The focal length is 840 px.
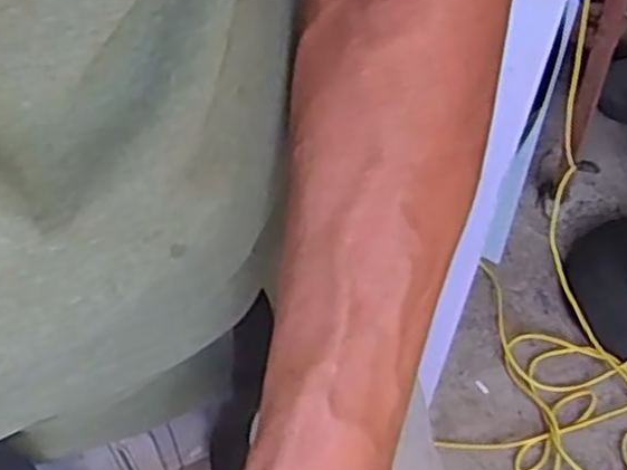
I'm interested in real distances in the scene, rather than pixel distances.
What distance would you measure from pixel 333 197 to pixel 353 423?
76mm

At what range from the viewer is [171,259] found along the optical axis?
0.28 m

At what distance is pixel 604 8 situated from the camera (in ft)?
3.49

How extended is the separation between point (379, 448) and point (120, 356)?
0.328 ft

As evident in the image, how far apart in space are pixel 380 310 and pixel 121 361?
10.1 cm

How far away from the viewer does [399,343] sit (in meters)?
0.28

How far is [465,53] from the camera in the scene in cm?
27.9

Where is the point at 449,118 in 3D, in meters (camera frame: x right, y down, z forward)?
(0.046, -0.039, 0.281)

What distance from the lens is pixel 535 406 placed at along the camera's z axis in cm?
119.5

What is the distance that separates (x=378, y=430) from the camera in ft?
0.92

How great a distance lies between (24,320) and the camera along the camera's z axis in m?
0.26

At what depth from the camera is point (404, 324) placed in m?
0.28

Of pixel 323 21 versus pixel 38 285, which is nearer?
pixel 38 285

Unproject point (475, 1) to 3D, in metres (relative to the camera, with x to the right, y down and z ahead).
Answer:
(0.054, -0.076, 0.276)

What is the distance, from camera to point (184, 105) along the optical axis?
0.24 metres

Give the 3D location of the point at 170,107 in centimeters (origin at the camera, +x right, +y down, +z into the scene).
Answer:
(-3.9, -3.5, 24.3)

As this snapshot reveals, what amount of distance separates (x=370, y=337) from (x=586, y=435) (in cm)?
101.9

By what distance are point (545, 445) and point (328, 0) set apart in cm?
100.9

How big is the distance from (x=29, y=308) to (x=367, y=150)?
0.12 m
